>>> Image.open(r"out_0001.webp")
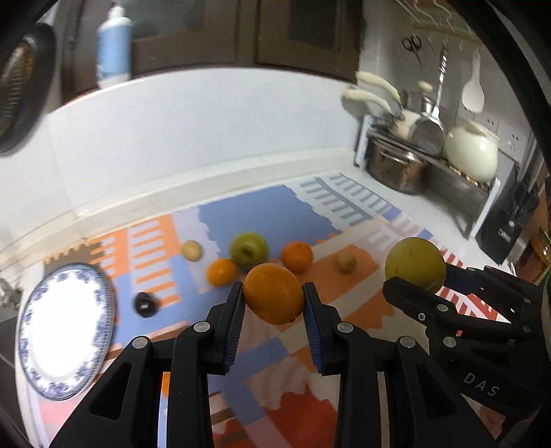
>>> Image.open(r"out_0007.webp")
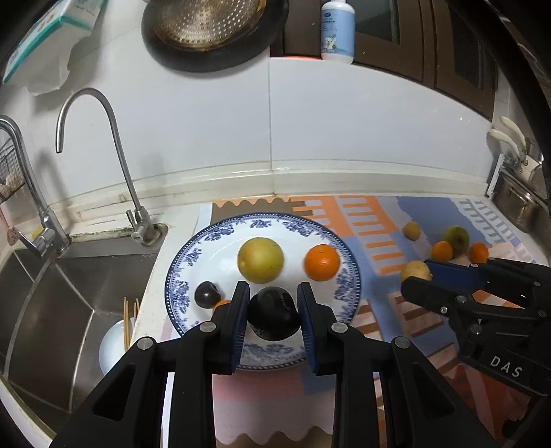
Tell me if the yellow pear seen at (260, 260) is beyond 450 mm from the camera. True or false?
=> false
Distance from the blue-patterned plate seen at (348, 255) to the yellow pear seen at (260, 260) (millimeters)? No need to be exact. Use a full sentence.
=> The yellow pear seen at (260, 260) and the blue-patterned plate seen at (348, 255) sit about 109 mm from each other.
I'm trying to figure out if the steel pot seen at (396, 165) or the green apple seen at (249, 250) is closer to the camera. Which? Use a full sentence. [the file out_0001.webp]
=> Comparing how far the steel pot seen at (396, 165) and the green apple seen at (249, 250) are from the camera, the nearer is the green apple.
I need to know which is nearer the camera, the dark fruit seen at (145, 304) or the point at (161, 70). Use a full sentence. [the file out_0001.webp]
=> Looking at the dark fruit seen at (145, 304) and the point at (161, 70), what sits nearer the lens is the dark fruit seen at (145, 304).
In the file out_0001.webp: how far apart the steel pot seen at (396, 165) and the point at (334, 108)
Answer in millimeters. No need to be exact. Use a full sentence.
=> The real-world distance between the steel pot seen at (396, 165) and the point at (334, 108) is approximately 210 mm.
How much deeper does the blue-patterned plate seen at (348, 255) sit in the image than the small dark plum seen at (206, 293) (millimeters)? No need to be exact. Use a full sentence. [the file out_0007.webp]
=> Measured from the camera, the blue-patterned plate seen at (348, 255) sits behind the small dark plum seen at (206, 293) by 47 mm.
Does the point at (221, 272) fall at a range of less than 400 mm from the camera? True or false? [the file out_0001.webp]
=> true
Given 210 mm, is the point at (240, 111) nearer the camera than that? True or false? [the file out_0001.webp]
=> false
